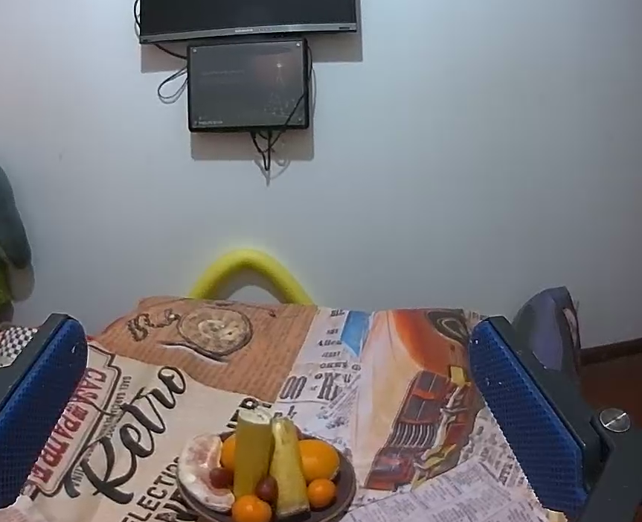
Prompt: what's the gap in depth from pixel (154, 509) to pixel (373, 191)
Use m. Roughly is fine. Digits only.
Response: 1.1

Prompt: camera to pixel (324, 62) distance pls
Use m. Roughly is fine. Digits only.
Response: 1.4

Prompt: i need the depth for pixel (522, 441)
Use m. Roughly is fine. Digits only.
Response: 0.1

Prompt: Who's closer to the camera, pixel (111, 127) or pixel (390, 459)?
Response: pixel (390, 459)

Prompt: From the camera, how far is pixel (149, 164)? Use m. Roughly is fine. Digits only.
Response: 1.5

Prompt: Can you estimate how far pixel (111, 127) is from pixel (324, 62)? Use m. Roughly is fine. Digits only.
Response: 0.8

